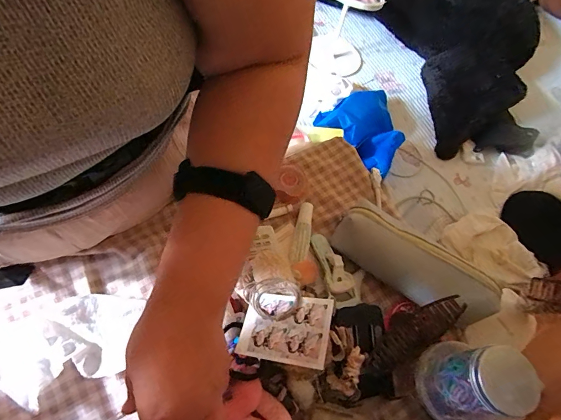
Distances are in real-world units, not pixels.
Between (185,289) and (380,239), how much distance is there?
10.64 inches

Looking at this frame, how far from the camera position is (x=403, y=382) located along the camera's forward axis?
1.354 feet

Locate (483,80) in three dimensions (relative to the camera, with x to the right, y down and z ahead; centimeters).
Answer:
(60.5, -38.5, 109.8)

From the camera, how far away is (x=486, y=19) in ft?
3.709

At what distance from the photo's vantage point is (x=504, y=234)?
33.43 inches

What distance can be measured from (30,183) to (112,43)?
0.126 m

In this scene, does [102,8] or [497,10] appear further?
[497,10]

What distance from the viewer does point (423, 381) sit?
0.384 meters

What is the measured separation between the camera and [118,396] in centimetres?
37.8

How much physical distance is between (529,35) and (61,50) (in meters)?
1.368

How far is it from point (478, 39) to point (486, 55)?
0.064 m

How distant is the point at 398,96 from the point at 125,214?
0.939 meters

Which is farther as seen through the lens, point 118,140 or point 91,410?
point 91,410

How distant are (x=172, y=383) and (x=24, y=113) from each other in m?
0.191

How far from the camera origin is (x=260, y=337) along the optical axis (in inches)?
13.92

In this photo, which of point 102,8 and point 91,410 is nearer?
point 102,8

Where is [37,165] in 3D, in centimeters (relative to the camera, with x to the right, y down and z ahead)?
(-13.9, -2.5, 21.0)

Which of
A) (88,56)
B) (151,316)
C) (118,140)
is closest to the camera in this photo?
(88,56)

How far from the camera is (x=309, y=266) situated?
0.468 metres

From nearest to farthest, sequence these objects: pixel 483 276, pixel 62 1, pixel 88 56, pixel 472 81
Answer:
pixel 62 1 < pixel 88 56 < pixel 483 276 < pixel 472 81

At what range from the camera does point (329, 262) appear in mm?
452

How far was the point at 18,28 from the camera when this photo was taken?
160 millimetres

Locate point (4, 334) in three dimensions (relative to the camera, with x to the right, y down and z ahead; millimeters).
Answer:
(-293, 132, 391)
